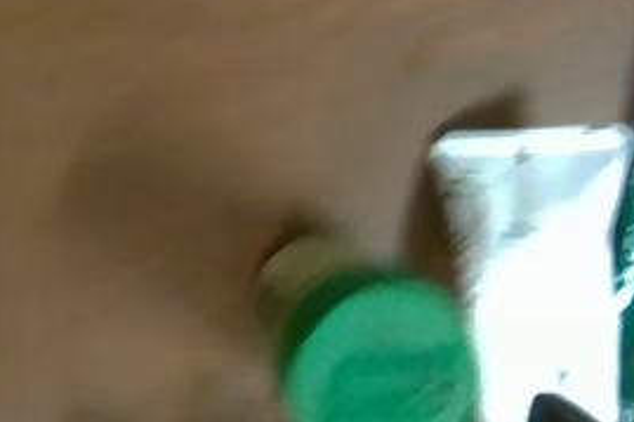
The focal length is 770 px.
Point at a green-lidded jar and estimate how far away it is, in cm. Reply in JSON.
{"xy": [368, 328], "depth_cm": 24.6}
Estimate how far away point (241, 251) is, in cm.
32.3
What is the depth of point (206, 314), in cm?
32.4
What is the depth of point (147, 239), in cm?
31.6
